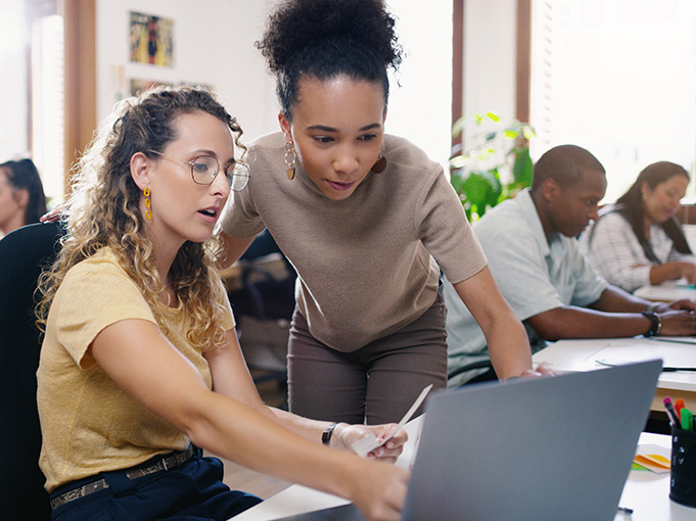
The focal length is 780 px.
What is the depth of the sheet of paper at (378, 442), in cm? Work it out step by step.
Edges: (353, 450), (433, 387)
Real size ≈ 14.1 cm
Size in pixels = √((433 − 353)² + (450 − 387)²) = 102 px
Depth = focal length × real size / size in pixels = 780 × 14.1 / 102 = 107.8 cm
